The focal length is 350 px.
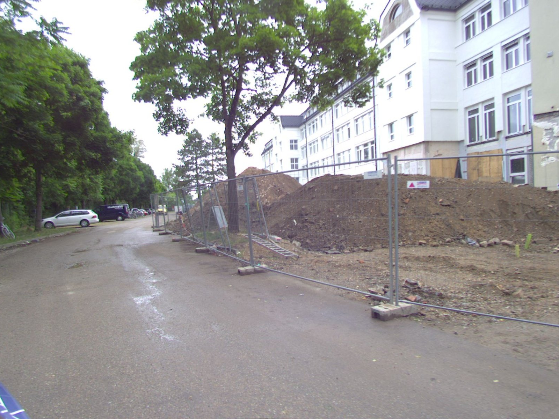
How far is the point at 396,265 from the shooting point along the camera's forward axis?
728 centimetres

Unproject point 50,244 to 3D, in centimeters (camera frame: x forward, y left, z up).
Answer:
(1400, 944, -141)

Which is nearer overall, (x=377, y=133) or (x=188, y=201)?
(x=188, y=201)

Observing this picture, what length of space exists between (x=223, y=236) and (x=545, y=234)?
9.54 metres

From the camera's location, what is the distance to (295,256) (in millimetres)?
8881

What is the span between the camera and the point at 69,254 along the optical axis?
35.9 feet

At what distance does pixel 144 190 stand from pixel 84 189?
41602mm

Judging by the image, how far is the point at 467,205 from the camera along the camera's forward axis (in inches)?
448

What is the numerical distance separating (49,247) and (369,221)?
11.9 m

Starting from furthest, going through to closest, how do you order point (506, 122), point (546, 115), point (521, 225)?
point (506, 122)
point (546, 115)
point (521, 225)

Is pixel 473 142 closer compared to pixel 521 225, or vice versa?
pixel 521 225

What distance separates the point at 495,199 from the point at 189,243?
34.3ft

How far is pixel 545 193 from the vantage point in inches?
451

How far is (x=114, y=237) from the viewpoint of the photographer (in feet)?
54.5

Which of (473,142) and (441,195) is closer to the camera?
(441,195)

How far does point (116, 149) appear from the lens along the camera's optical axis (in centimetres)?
2074

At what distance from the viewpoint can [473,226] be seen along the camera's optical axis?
34.3 feet

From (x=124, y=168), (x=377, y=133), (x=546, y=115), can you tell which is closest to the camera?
(x=546, y=115)

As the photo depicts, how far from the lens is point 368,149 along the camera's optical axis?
47.2 metres

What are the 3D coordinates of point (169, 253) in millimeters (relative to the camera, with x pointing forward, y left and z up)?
(10322, 3299, -1288)

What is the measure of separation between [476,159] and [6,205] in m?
36.5

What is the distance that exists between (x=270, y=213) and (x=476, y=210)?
802cm

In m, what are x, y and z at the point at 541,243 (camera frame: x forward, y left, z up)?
(8.92, -6.47, -0.82)
